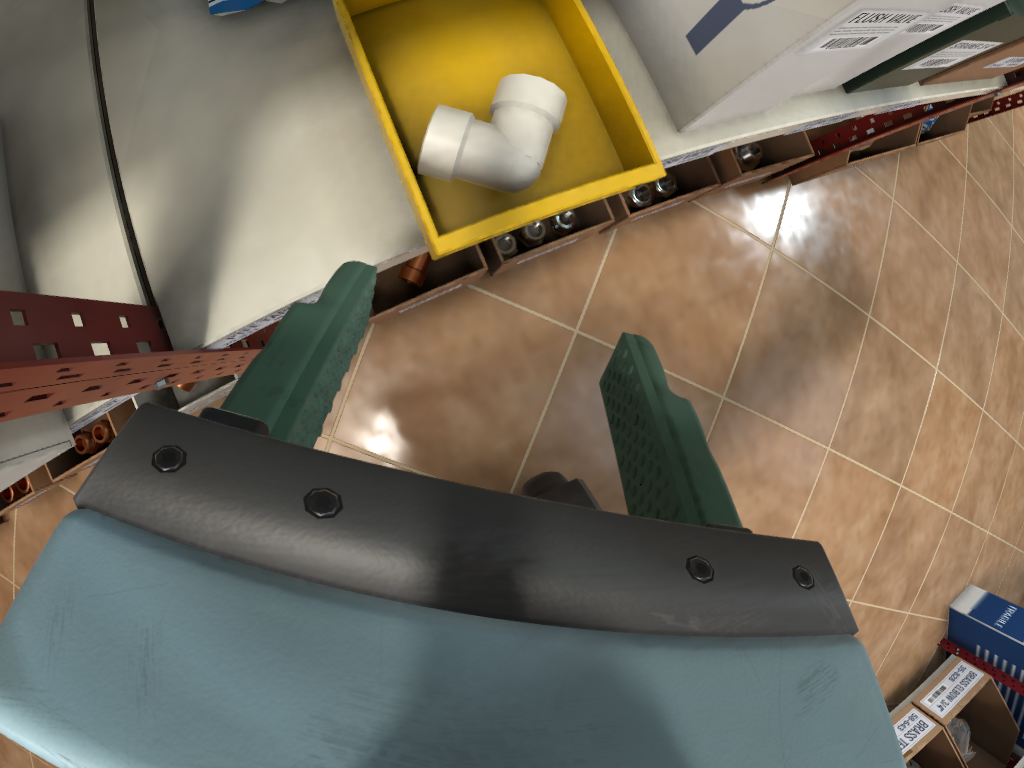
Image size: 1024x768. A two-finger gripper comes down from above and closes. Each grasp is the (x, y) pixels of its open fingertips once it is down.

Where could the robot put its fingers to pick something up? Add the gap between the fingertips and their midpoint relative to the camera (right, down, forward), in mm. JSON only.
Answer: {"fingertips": [[414, 121], [560, 166]], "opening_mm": 80, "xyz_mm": [-12, -124, 249]}

